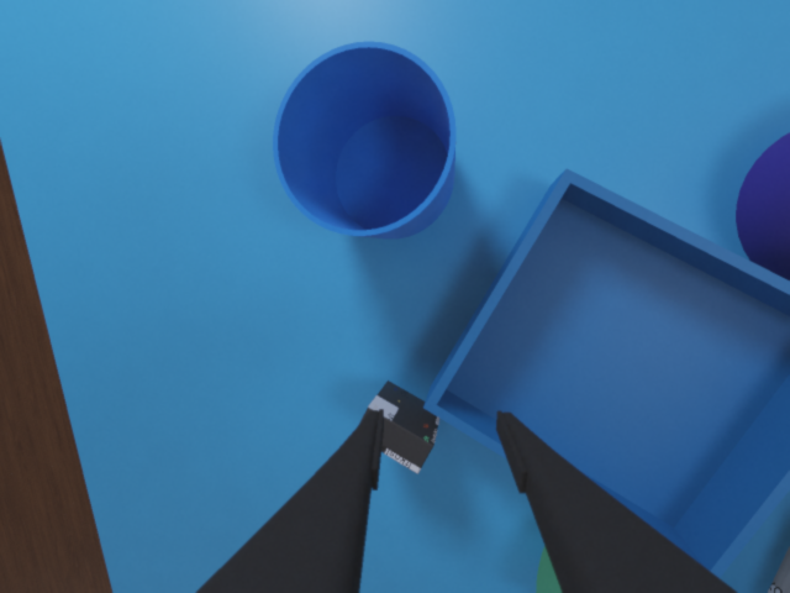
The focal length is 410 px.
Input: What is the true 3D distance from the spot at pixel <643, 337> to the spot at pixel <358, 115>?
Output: about 227 millimeters
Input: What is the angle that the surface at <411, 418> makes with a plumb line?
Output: about 0°
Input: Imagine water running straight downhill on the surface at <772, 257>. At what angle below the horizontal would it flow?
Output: about 90°
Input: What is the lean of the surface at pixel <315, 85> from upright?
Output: about 3°
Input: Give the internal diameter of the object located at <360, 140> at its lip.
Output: about 87 millimeters
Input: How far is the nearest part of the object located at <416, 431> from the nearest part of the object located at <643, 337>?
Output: about 11 millimeters
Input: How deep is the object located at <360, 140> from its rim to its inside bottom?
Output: about 79 millimeters
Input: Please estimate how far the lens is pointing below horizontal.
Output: about 79°
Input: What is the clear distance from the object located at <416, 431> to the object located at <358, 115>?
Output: about 96 millimeters
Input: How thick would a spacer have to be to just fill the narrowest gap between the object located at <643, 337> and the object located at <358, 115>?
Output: about 50 millimeters
